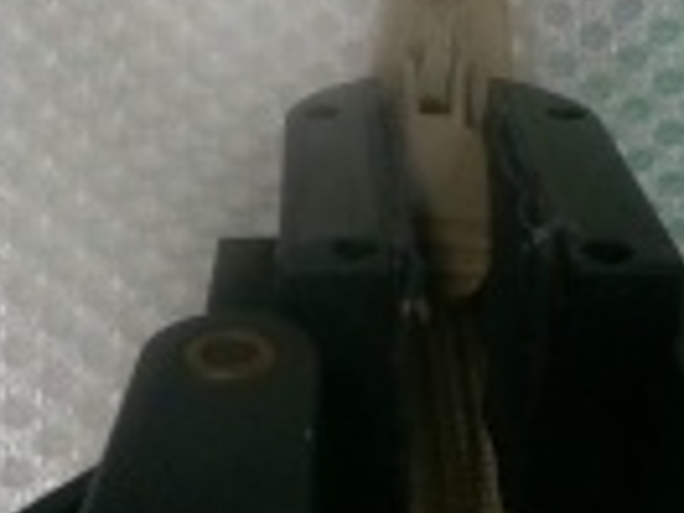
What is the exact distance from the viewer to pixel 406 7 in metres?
0.10

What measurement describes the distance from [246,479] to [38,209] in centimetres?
6.4

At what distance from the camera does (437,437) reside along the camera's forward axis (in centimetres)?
9.6

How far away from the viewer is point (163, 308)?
0.363ft

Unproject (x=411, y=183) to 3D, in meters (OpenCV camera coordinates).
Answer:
(0.006, -0.006, 0.096)

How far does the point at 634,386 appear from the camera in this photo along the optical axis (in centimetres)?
7.6

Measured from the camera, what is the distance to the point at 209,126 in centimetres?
10.2

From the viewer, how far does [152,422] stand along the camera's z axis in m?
0.07

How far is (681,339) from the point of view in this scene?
2.89 inches

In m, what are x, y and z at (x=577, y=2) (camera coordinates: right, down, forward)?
(0.022, -0.024, 0.103)

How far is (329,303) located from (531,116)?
0.088 ft

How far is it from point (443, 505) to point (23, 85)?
61 mm

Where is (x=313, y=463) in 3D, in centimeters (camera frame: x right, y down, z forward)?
(-0.2, 1.1, 6.4)

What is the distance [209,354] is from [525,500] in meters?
0.02

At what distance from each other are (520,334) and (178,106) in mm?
40

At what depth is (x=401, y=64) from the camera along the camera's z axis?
0.322 feet

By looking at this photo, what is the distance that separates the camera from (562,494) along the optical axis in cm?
7.9
